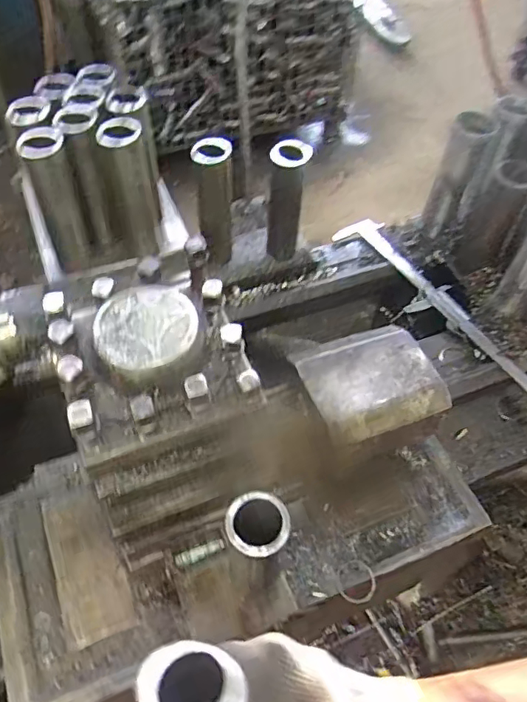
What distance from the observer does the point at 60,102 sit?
625mm

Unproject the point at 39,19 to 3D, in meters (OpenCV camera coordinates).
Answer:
(-0.763, -1.129, 1.924)

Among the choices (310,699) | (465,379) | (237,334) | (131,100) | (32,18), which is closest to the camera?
(310,699)

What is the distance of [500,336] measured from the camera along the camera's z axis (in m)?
0.743

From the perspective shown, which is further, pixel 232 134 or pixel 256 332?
pixel 232 134

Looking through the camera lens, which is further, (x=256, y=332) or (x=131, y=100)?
(x=256, y=332)

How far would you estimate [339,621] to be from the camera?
51.60 inches

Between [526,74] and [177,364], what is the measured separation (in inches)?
102.60

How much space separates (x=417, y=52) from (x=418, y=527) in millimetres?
2511

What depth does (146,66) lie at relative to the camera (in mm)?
1873

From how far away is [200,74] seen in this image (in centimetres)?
196.8

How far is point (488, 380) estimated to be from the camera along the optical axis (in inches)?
28.74

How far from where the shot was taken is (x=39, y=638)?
50.8 cm

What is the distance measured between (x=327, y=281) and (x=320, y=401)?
30.2 cm

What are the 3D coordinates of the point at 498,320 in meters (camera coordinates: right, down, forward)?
(0.317, -0.041, 0.757)

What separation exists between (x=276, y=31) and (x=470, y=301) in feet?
5.105

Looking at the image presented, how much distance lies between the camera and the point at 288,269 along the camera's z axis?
795 millimetres

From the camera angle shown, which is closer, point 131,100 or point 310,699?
point 310,699

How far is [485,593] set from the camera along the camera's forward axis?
1341 millimetres

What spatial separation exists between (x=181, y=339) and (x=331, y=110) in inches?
80.64

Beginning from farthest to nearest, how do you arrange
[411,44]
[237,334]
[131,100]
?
[411,44]
[131,100]
[237,334]

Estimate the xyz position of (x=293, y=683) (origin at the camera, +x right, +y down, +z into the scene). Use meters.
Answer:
(0.015, 0.171, 0.288)

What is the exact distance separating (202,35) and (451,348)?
1.619 m
